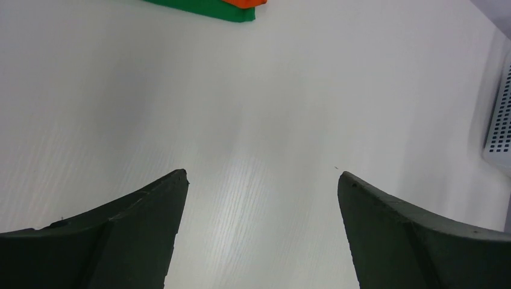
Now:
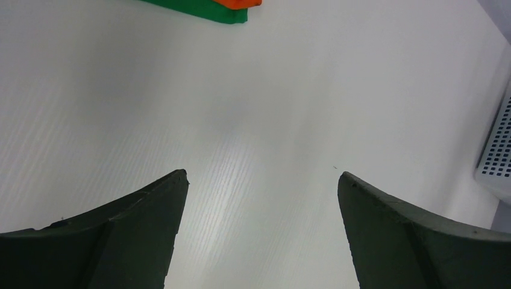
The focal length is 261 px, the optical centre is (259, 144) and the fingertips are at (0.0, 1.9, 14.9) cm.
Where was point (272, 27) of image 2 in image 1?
[277, 23]
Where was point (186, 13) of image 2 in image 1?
[197, 14]
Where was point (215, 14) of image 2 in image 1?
[225, 13]
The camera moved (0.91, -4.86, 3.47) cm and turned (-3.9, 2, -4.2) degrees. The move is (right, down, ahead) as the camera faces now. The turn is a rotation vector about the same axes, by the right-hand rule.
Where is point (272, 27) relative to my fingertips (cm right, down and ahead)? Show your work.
Same point in image 1: (277, 23)
Lens distortion: small
Corrected for the turn = (277, 23) rotated by (3.9, -2, 4.2) degrees = (278, 2)
Shift in y = 2 - 27 = -25 px
Pixels from centre = 2 - 144 = -142 px
Depth = (focal length * move down - pixels from centre * move ahead) / shift = (261 * (-4.86) - (-142) * 3.47) / (-25) = (-1268.46 - (-492.74)) / (-25) = -775.72 / (-25) = 31.0 cm
Right of the camera = (x - centre x) * depth / focal length = (272 - 259) * 31.0 / 261 = 1.5 cm
Down from the camera = (y - centre y) * depth / focal length = (27 - 144) * 31.0 / 261 = -13.9 cm
Offset = (right, down, depth) - fingertips = (1.5, -13.9, 31.0) - (0.0, 1.9, 14.9) = (1.5, -15.8, 16.1) cm
Would closing now pinch that exact spot? no
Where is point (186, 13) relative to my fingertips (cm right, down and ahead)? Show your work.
Same point in image 1: (197, 14)
Lens distortion: small
Corrected for the turn = (197, 14) rotated by (3.9, -2, 4.2) degrees = (196, -15)
Shift in y = -15 - 13 = -28 px
Pixels from centre = -15 - 144 = -159 px
Depth = (focal length * move down - pixels from centre * move ahead) / shift = (261 * (-4.86) - (-159) * 3.47) / (-28) = (-1268.46 - (-551.73)) / (-28) = -716.73 / (-28) = 25.6 cm
Right of the camera ~ -7.3 cm
Down from the camera ~ -13.0 cm
Offset = (right, down, depth) - fingertips = (-7.3, -13.0, 25.6) - (0.0, 1.9, 14.9) = (-7.3, -14.9, 10.7) cm
Would closing now pinch that exact spot? no
